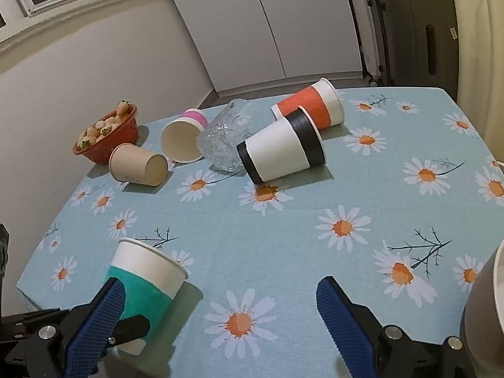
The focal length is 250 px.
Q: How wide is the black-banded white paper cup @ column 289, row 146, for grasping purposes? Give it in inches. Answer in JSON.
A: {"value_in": 2.4}
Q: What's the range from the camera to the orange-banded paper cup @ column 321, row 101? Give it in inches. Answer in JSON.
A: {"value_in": 11.4}
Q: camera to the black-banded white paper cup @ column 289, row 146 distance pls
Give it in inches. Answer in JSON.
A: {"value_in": 10.3}
